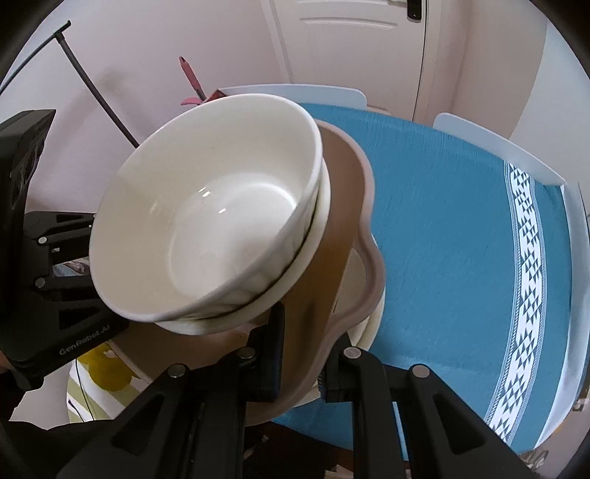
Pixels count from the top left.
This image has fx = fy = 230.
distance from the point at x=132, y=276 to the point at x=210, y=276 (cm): 4.4
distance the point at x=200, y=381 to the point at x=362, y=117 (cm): 34.1
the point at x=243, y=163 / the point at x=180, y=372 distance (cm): 11.6
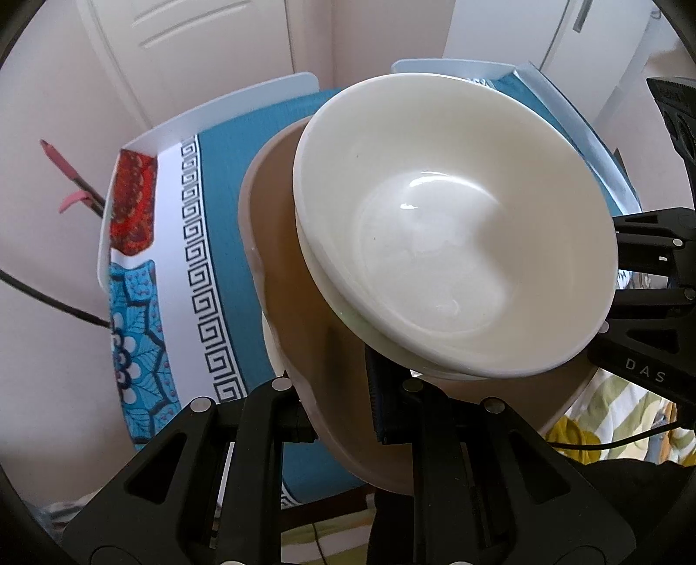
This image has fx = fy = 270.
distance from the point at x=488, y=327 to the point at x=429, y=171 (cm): 7.9
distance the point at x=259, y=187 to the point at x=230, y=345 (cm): 14.9
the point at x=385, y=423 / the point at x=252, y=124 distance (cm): 34.2
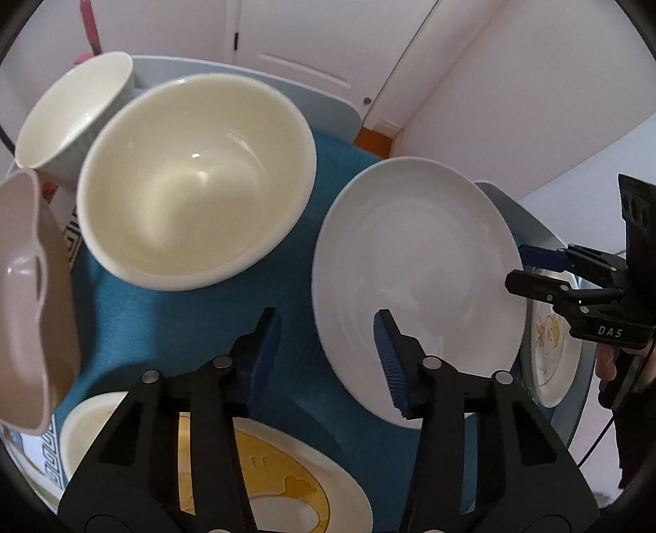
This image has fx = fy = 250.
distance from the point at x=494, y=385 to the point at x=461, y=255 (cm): 16.3
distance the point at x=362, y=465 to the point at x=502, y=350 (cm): 16.0
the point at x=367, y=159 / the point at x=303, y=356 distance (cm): 19.1
